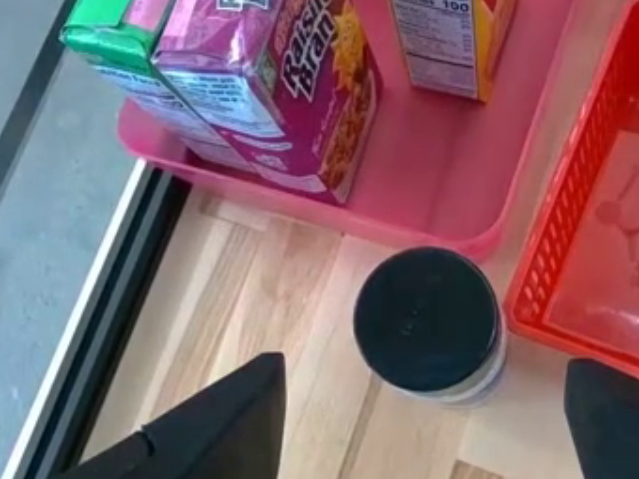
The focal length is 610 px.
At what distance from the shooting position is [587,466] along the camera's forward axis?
0.303 feet

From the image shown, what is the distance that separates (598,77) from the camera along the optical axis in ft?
0.789

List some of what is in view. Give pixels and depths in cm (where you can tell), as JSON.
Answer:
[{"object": "dark-lidded jar", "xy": [427, 324], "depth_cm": 17.9}, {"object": "pink tray", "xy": [480, 213]}]

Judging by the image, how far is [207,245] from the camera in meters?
0.338

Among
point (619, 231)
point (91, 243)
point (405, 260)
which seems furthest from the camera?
point (91, 243)

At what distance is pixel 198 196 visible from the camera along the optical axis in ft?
1.146

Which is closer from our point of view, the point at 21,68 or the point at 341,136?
the point at 341,136

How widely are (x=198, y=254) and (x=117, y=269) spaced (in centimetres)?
4.3

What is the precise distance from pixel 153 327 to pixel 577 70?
259 mm

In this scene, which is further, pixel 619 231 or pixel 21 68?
pixel 21 68

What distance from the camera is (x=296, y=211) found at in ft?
1.006

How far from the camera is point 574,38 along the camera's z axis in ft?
1.018

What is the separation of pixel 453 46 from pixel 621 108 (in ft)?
0.298

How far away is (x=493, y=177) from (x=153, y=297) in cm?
19.2

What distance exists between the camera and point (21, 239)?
142.5 centimetres

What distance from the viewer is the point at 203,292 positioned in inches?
13.01

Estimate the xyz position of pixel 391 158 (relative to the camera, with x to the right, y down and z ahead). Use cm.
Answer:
(3.9, -4.2, 32.1)

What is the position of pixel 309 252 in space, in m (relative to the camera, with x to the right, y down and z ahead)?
(-0.005, 0.007, 0.319)
